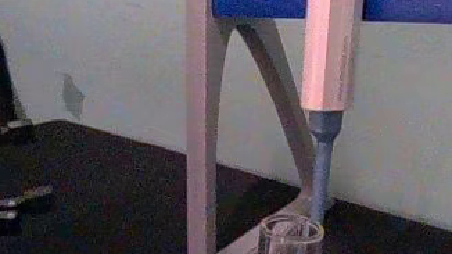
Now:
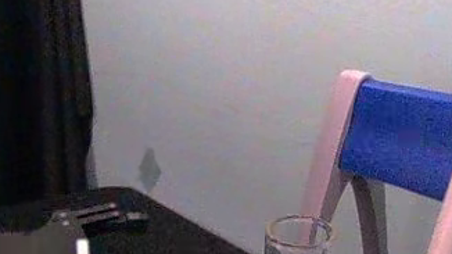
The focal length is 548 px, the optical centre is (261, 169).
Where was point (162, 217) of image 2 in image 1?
[94, 139]
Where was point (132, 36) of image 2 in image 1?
out of view
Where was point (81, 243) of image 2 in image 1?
out of view
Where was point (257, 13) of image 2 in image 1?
out of view
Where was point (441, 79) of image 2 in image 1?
out of view
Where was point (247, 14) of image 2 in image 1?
out of view
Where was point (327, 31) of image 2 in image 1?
out of view
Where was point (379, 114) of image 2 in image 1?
out of view
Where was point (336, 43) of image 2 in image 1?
out of view
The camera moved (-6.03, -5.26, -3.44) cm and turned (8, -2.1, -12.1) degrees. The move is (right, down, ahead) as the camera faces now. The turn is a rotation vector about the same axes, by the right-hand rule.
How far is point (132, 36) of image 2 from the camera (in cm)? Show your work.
Same point in image 1: out of view, so can't triangulate
Depth ≈ 86.4 cm
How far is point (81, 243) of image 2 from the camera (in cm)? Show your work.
Same point in image 1: out of view, so can't triangulate
Depth ≈ 41.9 cm
